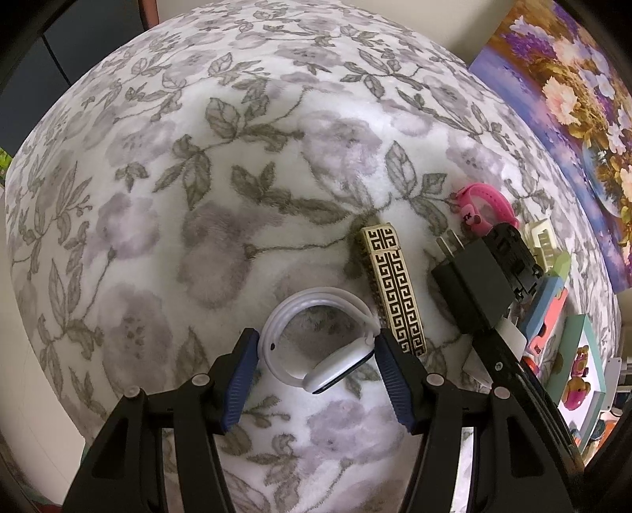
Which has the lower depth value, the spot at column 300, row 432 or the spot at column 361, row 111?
the spot at column 300, row 432
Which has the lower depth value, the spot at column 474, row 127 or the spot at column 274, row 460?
the spot at column 274, row 460
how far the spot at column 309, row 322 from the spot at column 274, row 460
approx. 0.093 m
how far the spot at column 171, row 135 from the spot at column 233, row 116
approx. 0.052 m
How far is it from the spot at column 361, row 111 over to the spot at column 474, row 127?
approx. 0.148 m
